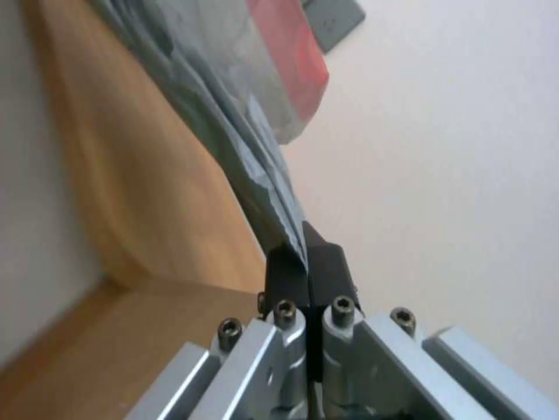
Operator: Depth estimate for pixel (344, 329), please. [millimetres]
Robot: 89 millimetres
Operator: For this image, determine the depth of pixel (395, 280). [millimetres]
Robot: 408 millimetres
Operator: I want to know how far pixel (437, 96) is from the camera. [millimetres]
Robot: 446 millimetres
Operator: How far does the camera sit from pixel (476, 282), in millimetres?
Robot: 387 millimetres
Operator: Estimate the distance that separates pixel (496, 326) and pixel (434, 135). [millimetres]
Robot: 218 millimetres
Operator: I want to know how far pixel (496, 326) is from the camera. [millimetres]
Robot: 373 millimetres
